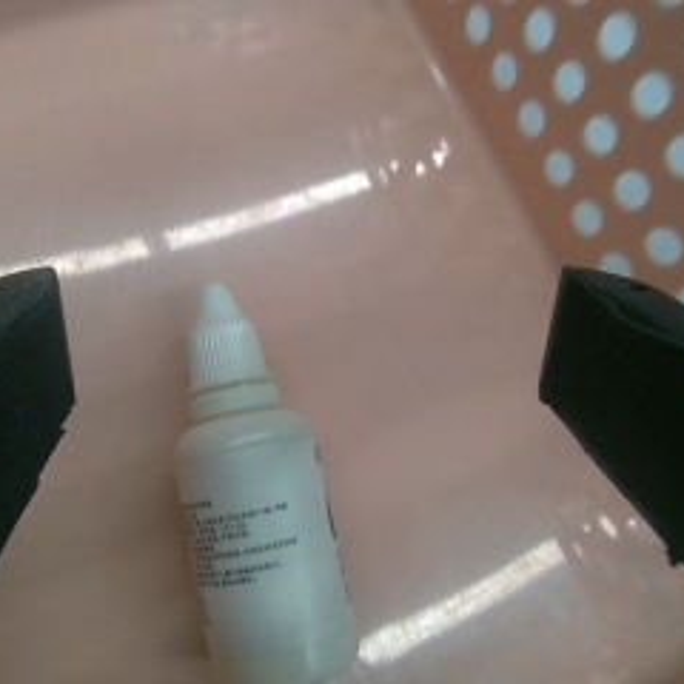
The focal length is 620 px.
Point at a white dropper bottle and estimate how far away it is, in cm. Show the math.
Location: (260, 500)
Edges: (181, 499), (324, 473)
Size in pixels = √((324 - 181)² + (499 - 473)²) = 145 px
Real size ≈ 3.0 cm
Distance = focal length · real size / size in pixels = 620 · 3.0 / 145 = 12.8 cm
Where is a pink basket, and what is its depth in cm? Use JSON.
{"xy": [671, 129], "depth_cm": 12.9}
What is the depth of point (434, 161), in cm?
17.7
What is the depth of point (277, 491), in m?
0.120
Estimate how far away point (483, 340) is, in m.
0.168
